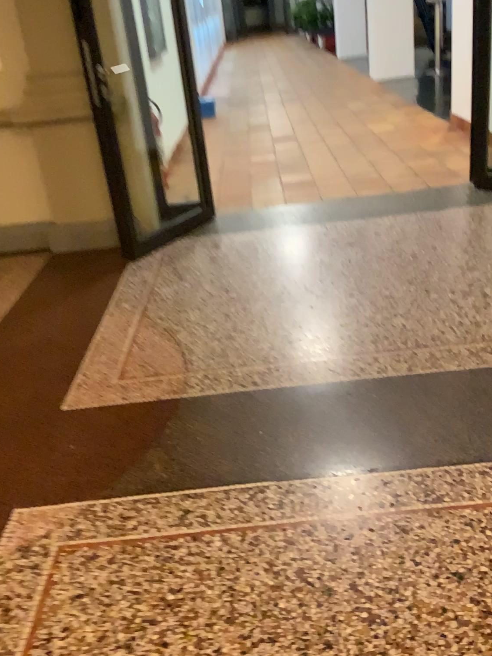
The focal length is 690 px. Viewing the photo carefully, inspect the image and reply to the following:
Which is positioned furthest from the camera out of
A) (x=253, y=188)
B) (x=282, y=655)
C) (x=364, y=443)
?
(x=253, y=188)

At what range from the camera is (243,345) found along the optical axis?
2.87 m

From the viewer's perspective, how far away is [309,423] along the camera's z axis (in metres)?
2.29

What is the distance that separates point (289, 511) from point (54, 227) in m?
3.06

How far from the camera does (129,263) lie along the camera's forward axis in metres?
3.95

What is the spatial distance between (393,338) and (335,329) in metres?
0.26

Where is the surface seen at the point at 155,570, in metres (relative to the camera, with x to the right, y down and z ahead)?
(-0.23, 0.62, 1.78)

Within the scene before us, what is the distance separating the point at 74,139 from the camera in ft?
13.7

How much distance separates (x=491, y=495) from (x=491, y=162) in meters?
3.32

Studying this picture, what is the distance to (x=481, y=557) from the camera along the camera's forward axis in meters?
1.68

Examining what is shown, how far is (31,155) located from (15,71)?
500 mm

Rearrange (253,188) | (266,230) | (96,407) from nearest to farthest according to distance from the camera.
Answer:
(96,407) < (266,230) < (253,188)

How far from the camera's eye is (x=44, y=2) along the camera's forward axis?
3904 mm

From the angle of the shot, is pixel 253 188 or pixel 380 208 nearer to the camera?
pixel 380 208

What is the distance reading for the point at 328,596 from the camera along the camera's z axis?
5.37 feet

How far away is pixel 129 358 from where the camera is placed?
2874 mm

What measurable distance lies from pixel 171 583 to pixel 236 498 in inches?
13.4

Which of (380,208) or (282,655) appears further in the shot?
(380,208)

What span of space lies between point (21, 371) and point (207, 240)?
1601 mm

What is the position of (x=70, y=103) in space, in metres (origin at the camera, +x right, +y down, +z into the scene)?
(-1.05, -1.34, 4.12)

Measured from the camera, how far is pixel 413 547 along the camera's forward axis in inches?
68.7

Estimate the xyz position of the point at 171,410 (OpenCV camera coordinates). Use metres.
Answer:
(-0.26, 0.29, 2.46)

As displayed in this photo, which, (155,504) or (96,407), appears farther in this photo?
(96,407)
